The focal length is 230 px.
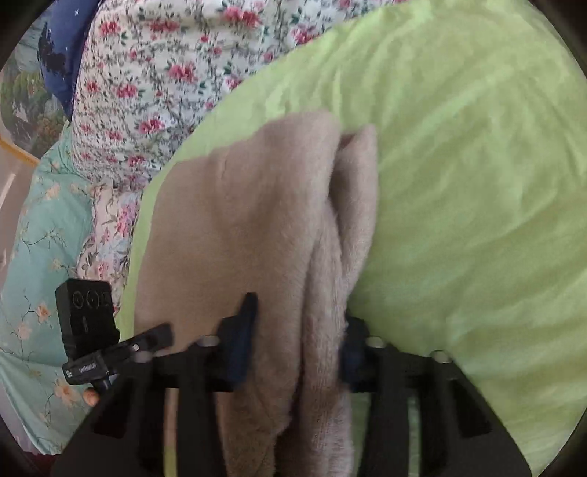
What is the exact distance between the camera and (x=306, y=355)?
85mm

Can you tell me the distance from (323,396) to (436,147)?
0.428 feet

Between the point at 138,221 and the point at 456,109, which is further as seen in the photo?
the point at 138,221

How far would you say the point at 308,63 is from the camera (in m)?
0.19

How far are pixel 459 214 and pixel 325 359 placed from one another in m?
0.09

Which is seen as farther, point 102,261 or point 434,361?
point 102,261

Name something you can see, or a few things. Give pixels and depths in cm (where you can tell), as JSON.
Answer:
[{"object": "light green sheet", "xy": [459, 191], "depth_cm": 8.3}, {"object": "pale turquoise floral cloth", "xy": [40, 234]}, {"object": "folded beige fleece garment", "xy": [235, 227], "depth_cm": 13.8}]

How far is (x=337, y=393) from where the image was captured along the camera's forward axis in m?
0.08

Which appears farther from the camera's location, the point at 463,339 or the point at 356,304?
the point at 356,304

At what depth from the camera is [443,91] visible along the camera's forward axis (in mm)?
88

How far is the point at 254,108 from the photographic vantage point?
0.24 meters

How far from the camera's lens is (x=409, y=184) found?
106 mm

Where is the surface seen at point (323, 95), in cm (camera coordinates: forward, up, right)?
(16.3, 12.7, 2.7)

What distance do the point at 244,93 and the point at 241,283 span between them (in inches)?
10.83

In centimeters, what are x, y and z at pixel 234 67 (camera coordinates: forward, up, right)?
(25.9, 26.8, -8.6)

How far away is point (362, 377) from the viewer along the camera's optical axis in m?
0.07

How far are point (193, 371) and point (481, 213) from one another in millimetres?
130

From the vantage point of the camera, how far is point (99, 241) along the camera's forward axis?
515mm
